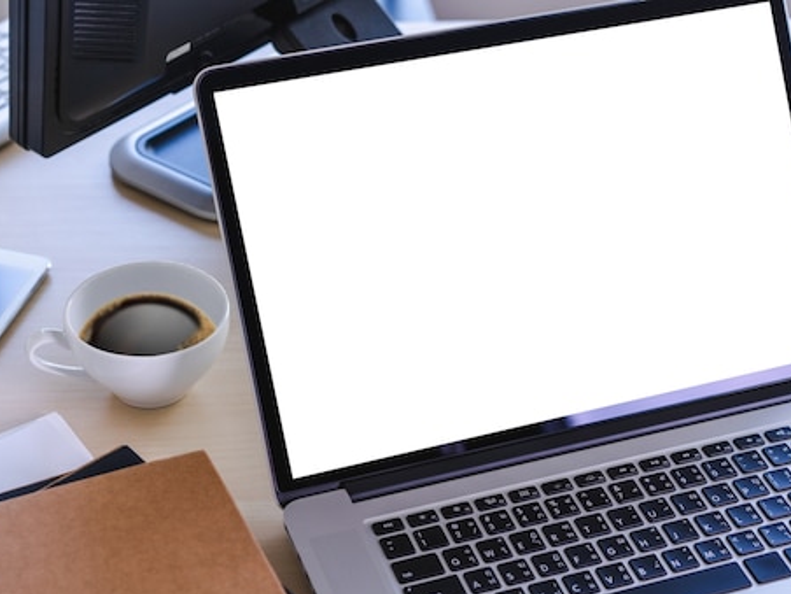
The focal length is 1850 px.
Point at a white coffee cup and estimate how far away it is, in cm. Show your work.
Pixel: (132, 365)
Endpoints: (27, 354), (228, 312)
Size in pixels = √((228 - 27)² + (354 - 312)²) = 205 px
Actual size ≈ 12.5 cm
Distance from the camera = focal length × actual size / size in pixels = 1850 × 12.5 / 205 = 112.8 cm
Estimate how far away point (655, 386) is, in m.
1.093
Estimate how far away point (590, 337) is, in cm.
108.2
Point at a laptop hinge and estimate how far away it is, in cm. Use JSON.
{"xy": [560, 440], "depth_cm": 108.1}
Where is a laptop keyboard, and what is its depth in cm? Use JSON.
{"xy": [634, 542], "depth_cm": 103.1}
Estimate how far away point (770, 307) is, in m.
1.117
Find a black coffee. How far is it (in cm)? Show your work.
Pixel: (147, 325)
Endpoints: (81, 332), (212, 321)
Size in pixels = √((212 - 81)² + (332 - 321)²) = 131 px
Actual size ≈ 8.0 cm
Distance from the camera = focal length × actual size / size in pixels = 1850 × 8.0 / 131 = 113.0 cm
